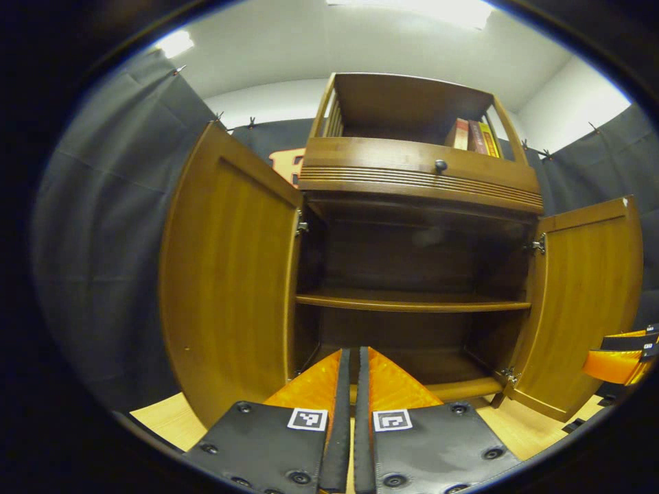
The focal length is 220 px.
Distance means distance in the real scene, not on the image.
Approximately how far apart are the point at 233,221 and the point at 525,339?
0.62 metres

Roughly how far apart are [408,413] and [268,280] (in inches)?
12.17

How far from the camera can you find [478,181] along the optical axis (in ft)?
1.21

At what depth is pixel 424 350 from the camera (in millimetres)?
689

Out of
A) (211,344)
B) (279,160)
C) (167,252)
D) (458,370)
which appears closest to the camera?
(167,252)

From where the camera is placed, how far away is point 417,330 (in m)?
0.71

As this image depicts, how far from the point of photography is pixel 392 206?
42.3 centimetres

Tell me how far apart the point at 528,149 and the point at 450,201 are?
1.12m

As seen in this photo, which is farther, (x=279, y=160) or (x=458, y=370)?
(x=279, y=160)

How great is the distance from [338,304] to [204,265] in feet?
0.86

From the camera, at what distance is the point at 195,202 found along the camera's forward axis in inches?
7.03

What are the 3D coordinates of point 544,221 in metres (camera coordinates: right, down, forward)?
(0.462, -0.069, 0.302)

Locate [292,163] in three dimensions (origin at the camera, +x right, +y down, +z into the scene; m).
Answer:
(-0.189, -0.461, 0.998)

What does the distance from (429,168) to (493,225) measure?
0.25 meters

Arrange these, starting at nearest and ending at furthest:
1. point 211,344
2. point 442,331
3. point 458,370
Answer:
point 211,344 < point 458,370 < point 442,331

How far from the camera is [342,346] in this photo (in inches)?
29.11

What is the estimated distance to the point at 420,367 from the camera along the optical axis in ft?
1.89

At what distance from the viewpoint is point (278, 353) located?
14.46 inches

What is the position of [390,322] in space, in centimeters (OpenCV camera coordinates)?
(21.5, 31.1, 73.3)

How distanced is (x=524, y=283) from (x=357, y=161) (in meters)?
0.51

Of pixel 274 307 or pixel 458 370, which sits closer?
pixel 274 307

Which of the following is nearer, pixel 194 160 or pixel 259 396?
pixel 194 160

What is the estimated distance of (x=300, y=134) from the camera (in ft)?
3.45
